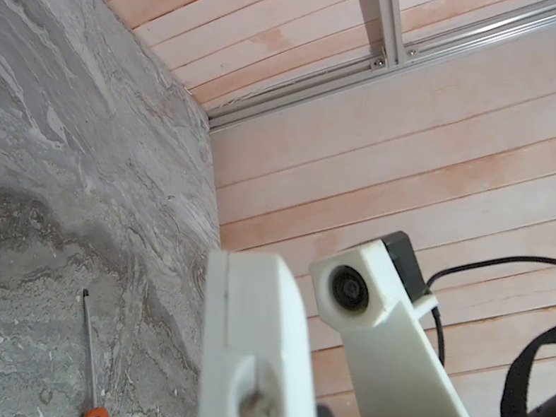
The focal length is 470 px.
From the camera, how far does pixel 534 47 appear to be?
82.6 centimetres

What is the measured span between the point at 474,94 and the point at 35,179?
72.3 centimetres

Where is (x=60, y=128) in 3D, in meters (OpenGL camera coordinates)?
(-0.222, 0.077, -0.471)

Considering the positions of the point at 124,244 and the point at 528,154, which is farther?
the point at 528,154

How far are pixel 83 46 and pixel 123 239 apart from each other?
21.6cm

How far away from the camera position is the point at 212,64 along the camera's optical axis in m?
0.824

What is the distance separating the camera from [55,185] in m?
0.446

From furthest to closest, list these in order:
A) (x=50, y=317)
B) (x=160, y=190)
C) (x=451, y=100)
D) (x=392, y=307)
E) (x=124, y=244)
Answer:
(x=451, y=100) → (x=160, y=190) → (x=124, y=244) → (x=50, y=317) → (x=392, y=307)

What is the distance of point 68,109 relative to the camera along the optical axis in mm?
489

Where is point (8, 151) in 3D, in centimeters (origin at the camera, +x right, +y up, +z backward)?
(-23.1, 4.6, -39.7)

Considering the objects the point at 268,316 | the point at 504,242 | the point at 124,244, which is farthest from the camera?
the point at 504,242

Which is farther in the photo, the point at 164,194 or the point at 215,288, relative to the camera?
the point at 164,194

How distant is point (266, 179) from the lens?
917 millimetres

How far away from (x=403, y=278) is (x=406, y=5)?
67.2cm

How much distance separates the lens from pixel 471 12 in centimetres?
81.4

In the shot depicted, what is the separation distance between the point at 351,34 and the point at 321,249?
36.0 centimetres

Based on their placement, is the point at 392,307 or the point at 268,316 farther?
the point at 392,307

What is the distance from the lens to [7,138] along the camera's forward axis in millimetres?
399

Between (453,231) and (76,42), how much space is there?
63.0cm

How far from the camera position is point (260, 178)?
3.018 ft

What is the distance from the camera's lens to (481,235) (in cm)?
79.3

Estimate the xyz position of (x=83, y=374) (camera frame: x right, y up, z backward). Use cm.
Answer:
(-17.6, -13.7, -43.6)

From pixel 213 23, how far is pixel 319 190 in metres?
0.337
